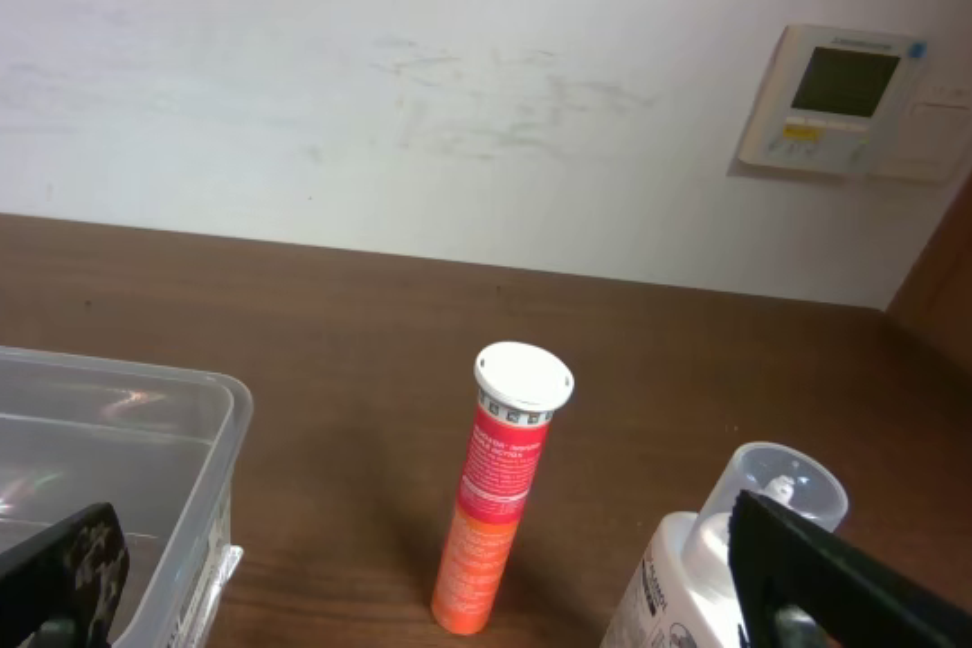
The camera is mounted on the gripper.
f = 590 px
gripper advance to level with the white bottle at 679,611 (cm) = 6.0
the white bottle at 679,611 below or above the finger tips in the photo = below
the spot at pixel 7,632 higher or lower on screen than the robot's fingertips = lower
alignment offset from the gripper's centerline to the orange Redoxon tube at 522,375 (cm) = right 4.1 / down 3.1
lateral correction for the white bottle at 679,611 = right
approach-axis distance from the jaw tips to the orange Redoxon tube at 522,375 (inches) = 4.2
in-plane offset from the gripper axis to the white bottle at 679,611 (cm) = right 8.8 / down 9.1
